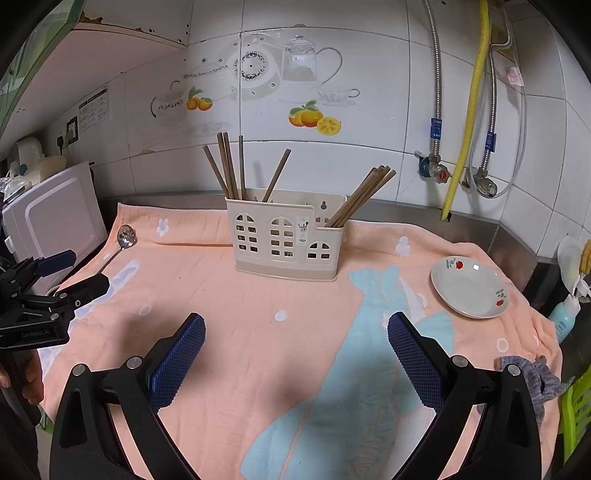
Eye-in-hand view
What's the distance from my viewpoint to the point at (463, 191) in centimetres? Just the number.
40.0
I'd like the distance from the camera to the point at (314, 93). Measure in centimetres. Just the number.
35.0
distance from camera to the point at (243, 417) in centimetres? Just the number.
19.7
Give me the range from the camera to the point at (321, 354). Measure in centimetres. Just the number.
27.7
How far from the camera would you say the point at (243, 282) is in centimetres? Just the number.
39.5
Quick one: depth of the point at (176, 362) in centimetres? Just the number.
6.8
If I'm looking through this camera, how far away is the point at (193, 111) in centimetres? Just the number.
38.3
